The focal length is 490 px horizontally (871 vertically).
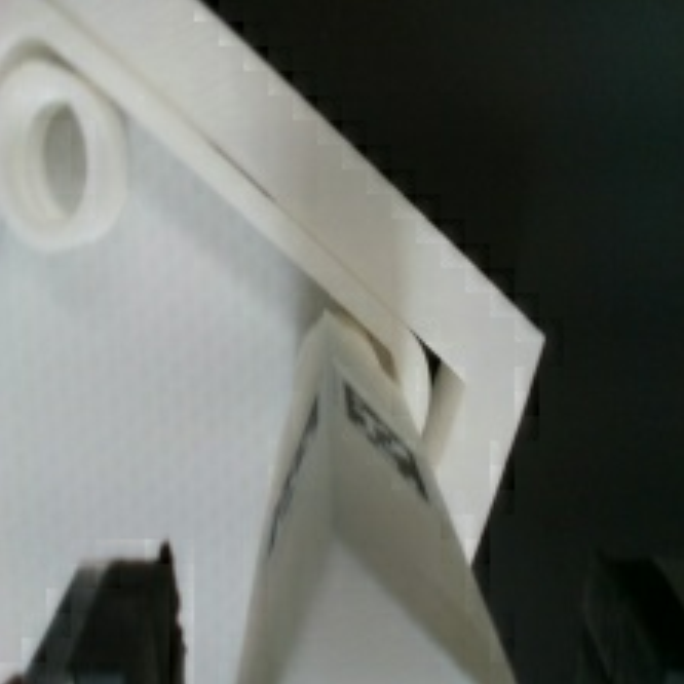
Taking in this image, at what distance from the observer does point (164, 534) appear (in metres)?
0.19

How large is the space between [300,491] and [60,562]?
14.3 cm

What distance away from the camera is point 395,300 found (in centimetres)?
16.0

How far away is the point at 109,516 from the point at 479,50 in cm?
16.9

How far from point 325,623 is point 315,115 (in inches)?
4.37

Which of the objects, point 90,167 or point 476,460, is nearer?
point 90,167

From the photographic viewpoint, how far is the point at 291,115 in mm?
151

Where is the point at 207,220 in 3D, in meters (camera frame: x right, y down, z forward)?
(-0.049, -0.025, 0.177)

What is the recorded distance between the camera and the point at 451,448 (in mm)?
167

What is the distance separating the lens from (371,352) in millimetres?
164

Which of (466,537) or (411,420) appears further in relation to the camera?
(466,537)

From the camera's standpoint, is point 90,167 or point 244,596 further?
point 244,596

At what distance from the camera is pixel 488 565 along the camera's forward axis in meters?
0.20

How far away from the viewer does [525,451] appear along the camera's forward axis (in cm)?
19.5

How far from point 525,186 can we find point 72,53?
6.14 inches

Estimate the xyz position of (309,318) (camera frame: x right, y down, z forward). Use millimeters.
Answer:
(-12, -5, 184)

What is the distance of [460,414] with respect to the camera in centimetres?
16.6

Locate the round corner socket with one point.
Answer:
(383, 362)
